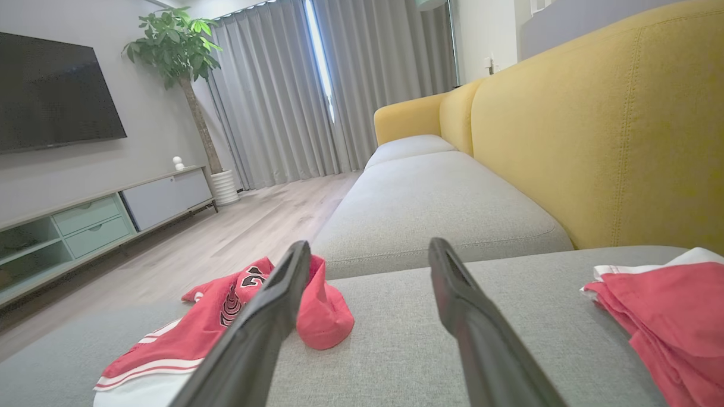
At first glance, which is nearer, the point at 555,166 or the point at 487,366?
the point at 487,366

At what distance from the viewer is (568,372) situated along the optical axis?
21.4 centimetres

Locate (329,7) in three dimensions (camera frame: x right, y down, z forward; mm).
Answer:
(-353, -2116, 3300)

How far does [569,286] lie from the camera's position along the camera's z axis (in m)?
0.317

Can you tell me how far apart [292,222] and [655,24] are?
197.3cm

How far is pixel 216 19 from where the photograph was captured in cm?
345.2

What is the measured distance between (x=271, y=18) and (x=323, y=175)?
1.825 meters

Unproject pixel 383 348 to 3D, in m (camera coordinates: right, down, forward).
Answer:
(0.021, 0.141, 0.274)

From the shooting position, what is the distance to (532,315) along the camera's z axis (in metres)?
0.283

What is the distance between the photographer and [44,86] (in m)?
1.899

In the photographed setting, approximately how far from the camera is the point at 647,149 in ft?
1.417

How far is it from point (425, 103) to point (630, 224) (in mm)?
2345

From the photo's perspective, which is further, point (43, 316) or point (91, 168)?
point (91, 168)

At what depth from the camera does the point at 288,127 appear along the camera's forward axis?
3.713 metres

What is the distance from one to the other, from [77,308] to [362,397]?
6.417ft

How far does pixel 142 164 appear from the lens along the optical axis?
2636mm

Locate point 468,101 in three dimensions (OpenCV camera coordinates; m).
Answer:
(0.543, -0.518, 1.523)

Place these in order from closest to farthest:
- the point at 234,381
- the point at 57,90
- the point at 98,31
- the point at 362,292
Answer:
the point at 234,381 < the point at 362,292 < the point at 57,90 < the point at 98,31

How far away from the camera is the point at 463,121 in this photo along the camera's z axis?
1.582 metres

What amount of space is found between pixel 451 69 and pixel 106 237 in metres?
3.457

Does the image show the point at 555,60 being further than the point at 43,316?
No

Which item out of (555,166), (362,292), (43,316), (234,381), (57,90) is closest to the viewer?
(234,381)

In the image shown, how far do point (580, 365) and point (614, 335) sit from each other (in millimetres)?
52
